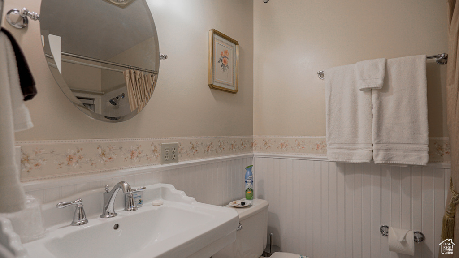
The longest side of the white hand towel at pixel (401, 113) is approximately 0.52 meters.
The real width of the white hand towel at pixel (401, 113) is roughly 0.26 meters.
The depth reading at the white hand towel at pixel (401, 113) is 1.48 meters.
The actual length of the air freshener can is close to 0.20 meters.
